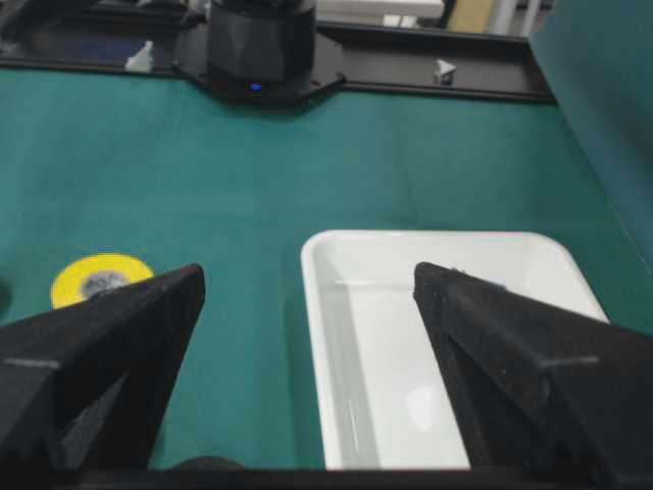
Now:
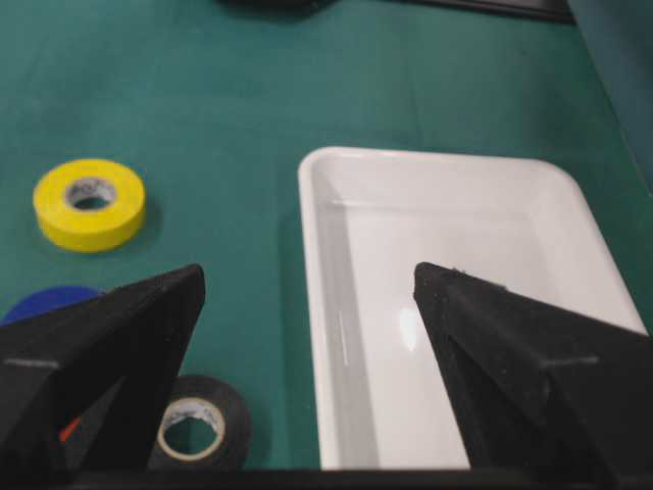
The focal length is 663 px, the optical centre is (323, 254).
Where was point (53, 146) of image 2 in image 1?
[69, 244]
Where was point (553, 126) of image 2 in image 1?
[543, 200]
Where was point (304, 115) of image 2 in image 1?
[305, 203]
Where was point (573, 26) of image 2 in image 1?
[556, 107]
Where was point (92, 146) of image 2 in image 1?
[105, 242]
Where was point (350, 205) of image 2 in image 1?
[352, 284]
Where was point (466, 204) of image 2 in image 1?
hidden
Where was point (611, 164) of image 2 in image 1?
[602, 234]
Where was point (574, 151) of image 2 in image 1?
[566, 223]
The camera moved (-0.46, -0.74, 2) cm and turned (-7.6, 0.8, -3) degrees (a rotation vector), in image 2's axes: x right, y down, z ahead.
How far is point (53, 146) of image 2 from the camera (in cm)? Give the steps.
Match in image 1: (69, 244)
Lens distortion: small
With the camera's turn undone = (69, 244) rotated by (7.6, -0.8, 3) degrees = (58, 141)
Disparity in x = 58 - 53 = 5 px, too small to triangulate
Estimated depth ≈ 50.5 cm
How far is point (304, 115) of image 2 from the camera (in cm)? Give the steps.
Match in image 1: (305, 203)
Lens distortion: small
With the camera's turn undone = (305, 203) rotated by (7.6, -0.8, 3) degrees = (300, 112)
Disparity in x = 300 - 304 = -4 px, too small to triangulate
Estimated depth ≈ 57.9 cm
